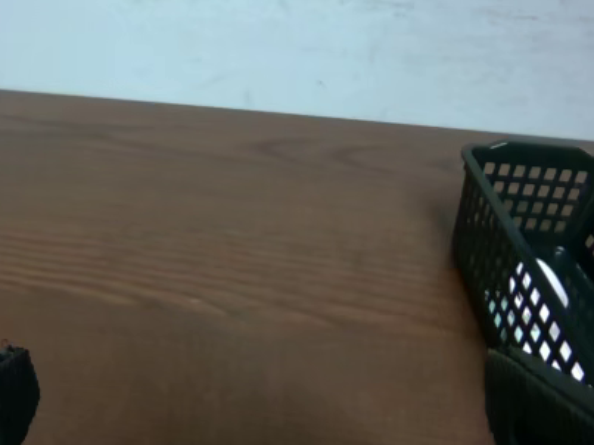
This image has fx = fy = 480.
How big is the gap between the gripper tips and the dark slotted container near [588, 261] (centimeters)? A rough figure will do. The dark slotted container near [588, 261] is located 39 cm from the end effector's fingertips.
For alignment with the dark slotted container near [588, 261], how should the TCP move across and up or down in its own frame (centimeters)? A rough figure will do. In the gripper frame, pointing the fingers straight at the dark slotted container near [588, 261] calls for a shift of 27 cm to the right and 14 cm down.
